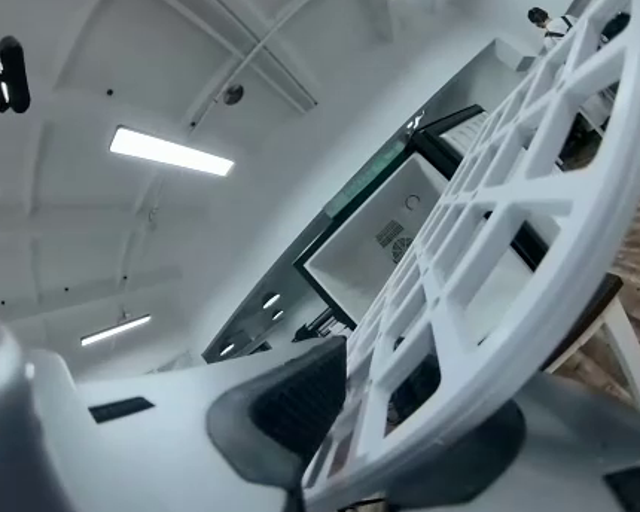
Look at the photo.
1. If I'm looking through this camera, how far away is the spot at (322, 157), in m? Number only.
2.64
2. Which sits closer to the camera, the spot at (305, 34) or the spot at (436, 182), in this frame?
spot at (436, 182)
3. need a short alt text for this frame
Tilted wrist-cam view of a white grid rack indoors
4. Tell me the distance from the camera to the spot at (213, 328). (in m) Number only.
3.81
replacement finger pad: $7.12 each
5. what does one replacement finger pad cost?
One replacement finger pad costs $7.12.
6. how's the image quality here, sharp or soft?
It's a bit soft and washed out, with bright ceiling lights and a cool grey tint.
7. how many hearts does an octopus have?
An octopus has three hearts.
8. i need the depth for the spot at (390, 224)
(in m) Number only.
0.66
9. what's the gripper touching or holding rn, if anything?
It looks to be holding a white plastic rack with a grid of openings and a rounded edge.
